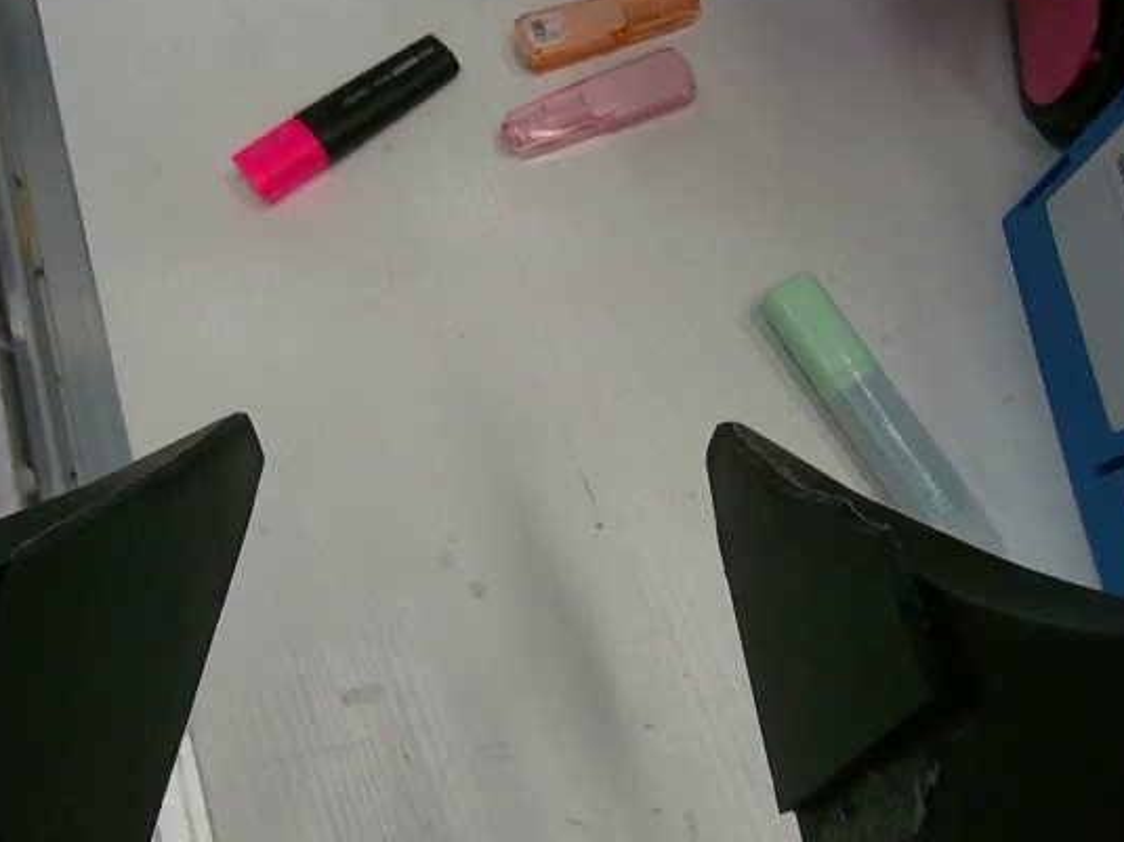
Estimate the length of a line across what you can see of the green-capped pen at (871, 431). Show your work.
Physical span ≈ 2.4 cm
Opposite edges: (849, 447), (908, 406)
Span in the image = √((908 − 849)² + (447 − 406)²) = 72 px
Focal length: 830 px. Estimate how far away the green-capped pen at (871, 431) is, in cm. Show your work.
Depth = focal length × physical span / span in the image = 830 × 2.4 / 72 = 27.7 cm
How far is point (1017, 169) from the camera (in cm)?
33.4
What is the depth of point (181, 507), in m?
0.119
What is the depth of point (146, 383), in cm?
32.2
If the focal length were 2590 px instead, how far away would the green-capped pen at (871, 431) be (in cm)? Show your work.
Depth = focal length × physical span / span in the image = 2590 × 2.4 / 72 = 86.3 cm
